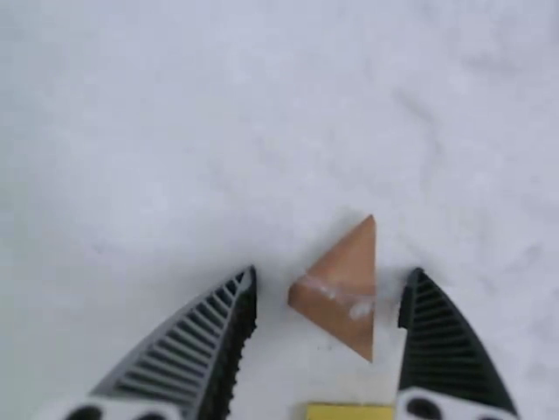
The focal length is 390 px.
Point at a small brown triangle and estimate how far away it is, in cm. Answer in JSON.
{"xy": [341, 289], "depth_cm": 11.9}
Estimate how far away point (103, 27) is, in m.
0.088
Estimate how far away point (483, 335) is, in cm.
12.9
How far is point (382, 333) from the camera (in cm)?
12.8
